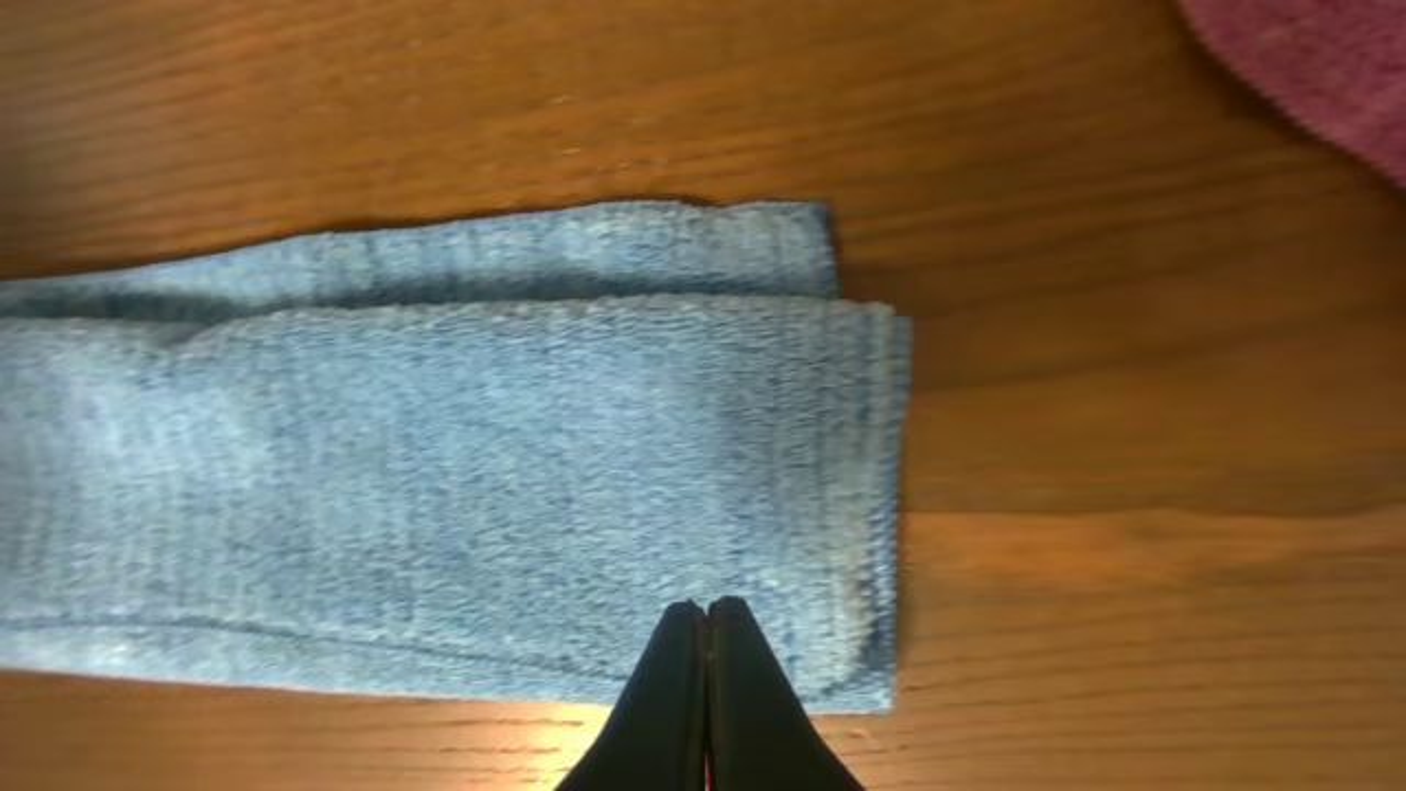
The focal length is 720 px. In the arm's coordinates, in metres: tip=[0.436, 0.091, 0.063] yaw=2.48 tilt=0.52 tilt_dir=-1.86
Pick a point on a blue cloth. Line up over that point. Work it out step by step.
Blue cloth: pixel (392, 451)
Where the gripper would land: (754, 567)
Error right in the image ~ -0.093 m
Error up in the image ~ 0.023 m
Image right, in the arm's axes = (cos(yaw), sin(yaw)) = (cos(2.48), sin(2.48)) = (-0.789, 0.614)
Image up, in the arm's axes = (-sin(yaw), cos(yaw)) = (-0.614, -0.789)
Move = error right * image right + error up * image up = -0.093 * (-0.789, 0.614) + 0.023 * (-0.614, -0.789) = (0.059, -0.075) m
Goal = tip + move = (0.436, 0.091) + (0.059, -0.075) = (0.495, 0.016) m
Distance to move = sqrt(0.059**2 + (-0.075)**2) = 0.095 m
Lined up to begin with (within 0.02 m)? 0.095 >= 0.02, so no
